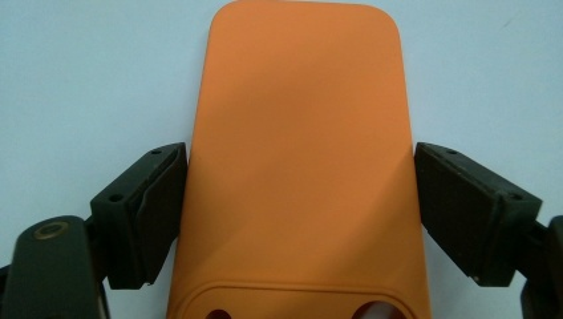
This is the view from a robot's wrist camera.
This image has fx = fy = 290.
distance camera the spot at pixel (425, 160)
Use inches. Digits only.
3.4

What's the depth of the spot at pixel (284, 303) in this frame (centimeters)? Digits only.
7.4

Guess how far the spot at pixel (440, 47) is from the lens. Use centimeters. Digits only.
12.8

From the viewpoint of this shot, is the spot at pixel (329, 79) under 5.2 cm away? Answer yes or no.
No

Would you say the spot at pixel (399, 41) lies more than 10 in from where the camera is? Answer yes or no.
No

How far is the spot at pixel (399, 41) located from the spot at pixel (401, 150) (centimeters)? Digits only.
4.2

